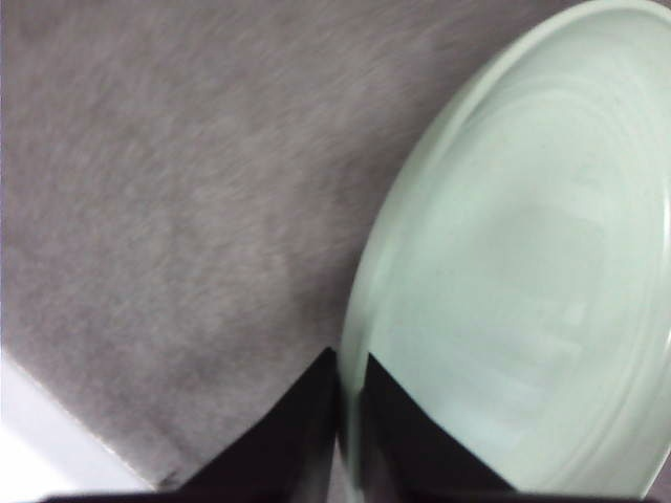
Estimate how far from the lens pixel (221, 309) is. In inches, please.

Around 7.0 in

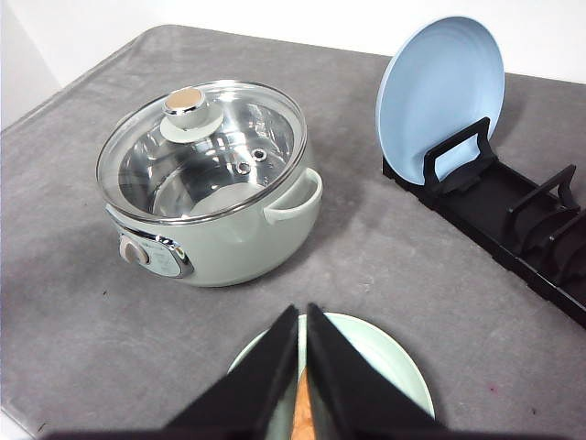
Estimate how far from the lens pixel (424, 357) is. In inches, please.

Around 16.5 in

